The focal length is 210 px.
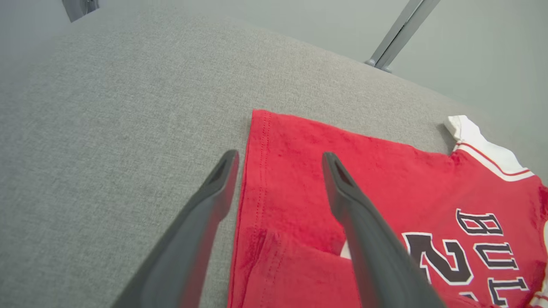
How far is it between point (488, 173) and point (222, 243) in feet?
1.066

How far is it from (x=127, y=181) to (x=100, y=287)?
0.070 metres

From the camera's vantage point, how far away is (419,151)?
245mm

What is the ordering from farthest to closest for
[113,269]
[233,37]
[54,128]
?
1. [233,37]
2. [54,128]
3. [113,269]

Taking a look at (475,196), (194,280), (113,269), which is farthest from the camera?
(475,196)

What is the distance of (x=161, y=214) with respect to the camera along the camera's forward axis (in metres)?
0.150

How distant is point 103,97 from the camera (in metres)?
0.192

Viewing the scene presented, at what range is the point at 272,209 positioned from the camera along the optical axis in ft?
0.542

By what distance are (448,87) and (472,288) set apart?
0.805m

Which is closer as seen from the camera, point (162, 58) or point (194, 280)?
point (194, 280)

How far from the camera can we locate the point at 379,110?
0.290 metres

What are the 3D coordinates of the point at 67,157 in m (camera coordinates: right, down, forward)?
(-0.160, 0.009, 0.155)

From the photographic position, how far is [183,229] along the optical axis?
0.064m

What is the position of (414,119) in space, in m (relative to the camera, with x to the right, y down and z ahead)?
(0.206, -0.038, 0.302)

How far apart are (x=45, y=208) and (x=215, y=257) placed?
0.401 feet

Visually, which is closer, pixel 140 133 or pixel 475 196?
pixel 140 133

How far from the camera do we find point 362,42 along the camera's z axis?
68.2cm

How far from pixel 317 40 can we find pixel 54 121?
0.705 meters

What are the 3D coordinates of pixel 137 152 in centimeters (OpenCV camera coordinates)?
(-11.3, 0.5, 17.0)

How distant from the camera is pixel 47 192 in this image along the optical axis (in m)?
0.139

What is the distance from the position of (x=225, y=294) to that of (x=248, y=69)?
0.778ft

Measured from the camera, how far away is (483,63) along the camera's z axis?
658 millimetres

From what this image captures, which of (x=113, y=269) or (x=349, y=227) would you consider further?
(x=113, y=269)
